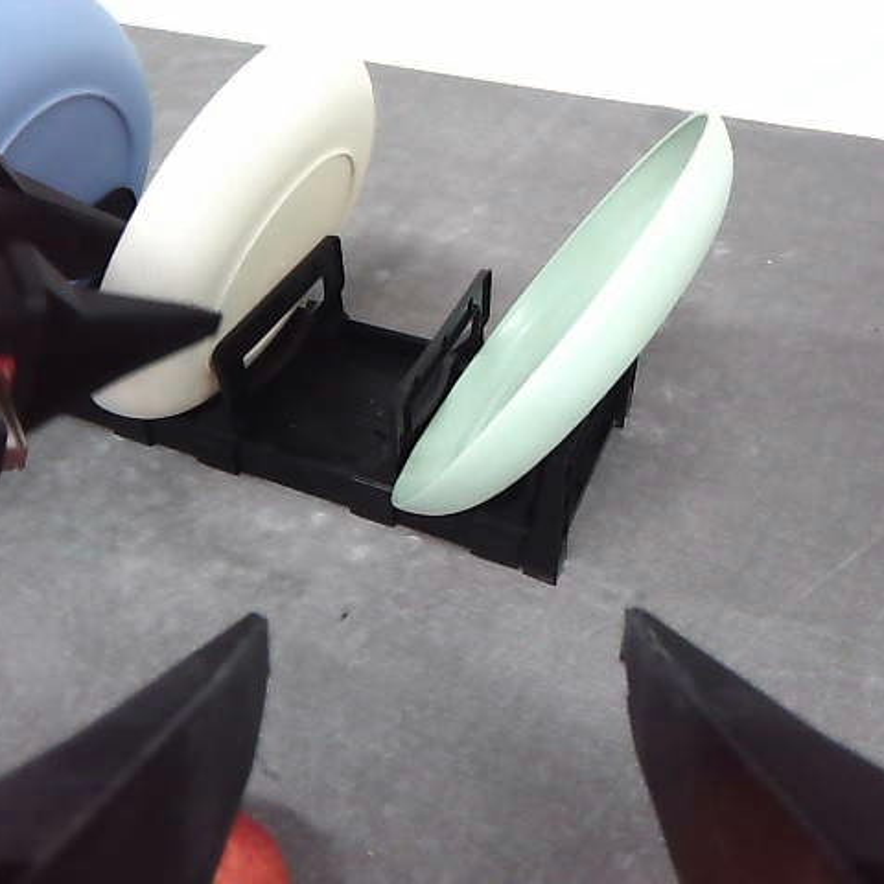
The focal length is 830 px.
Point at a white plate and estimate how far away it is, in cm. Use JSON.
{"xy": [606, 290], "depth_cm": 25.0}
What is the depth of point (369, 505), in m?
0.388
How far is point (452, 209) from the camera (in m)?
0.586
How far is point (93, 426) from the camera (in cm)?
44.4
